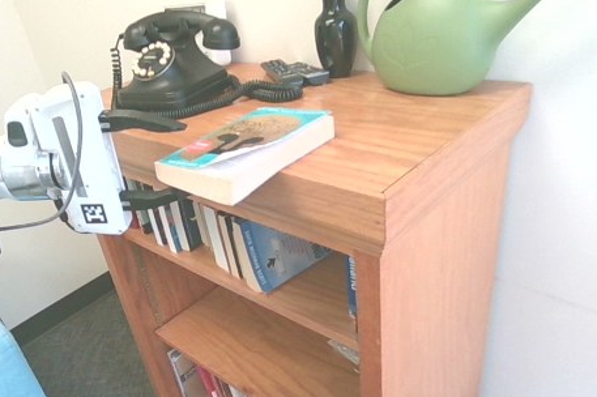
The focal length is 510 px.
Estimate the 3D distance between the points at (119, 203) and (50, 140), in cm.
11.2
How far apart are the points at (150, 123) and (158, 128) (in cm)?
1.1
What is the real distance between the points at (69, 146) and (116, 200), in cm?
8.6
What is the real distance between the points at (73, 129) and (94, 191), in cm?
8.4
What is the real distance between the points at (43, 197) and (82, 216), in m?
0.056
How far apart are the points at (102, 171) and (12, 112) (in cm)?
11.7
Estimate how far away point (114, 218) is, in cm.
67.5
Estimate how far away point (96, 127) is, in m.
0.599
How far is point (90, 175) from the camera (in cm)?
63.8
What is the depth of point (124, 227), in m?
0.686
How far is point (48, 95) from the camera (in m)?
0.576
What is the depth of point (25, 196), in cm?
64.1
